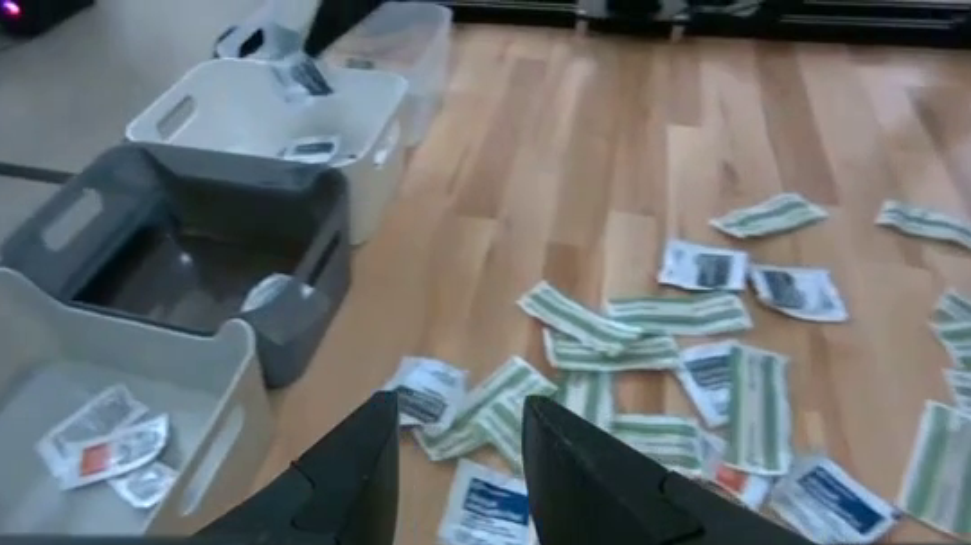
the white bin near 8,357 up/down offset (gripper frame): 87 mm down
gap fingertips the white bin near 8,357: 373 mm
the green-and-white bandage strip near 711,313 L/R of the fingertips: right
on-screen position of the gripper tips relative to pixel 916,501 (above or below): above
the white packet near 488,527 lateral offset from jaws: 26 mm right
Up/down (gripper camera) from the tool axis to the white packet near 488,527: down
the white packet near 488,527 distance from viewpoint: 303 mm
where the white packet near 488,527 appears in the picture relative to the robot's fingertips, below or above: below
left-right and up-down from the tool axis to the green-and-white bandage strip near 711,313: 186 mm right; 68 mm down
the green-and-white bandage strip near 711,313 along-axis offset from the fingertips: 273 mm
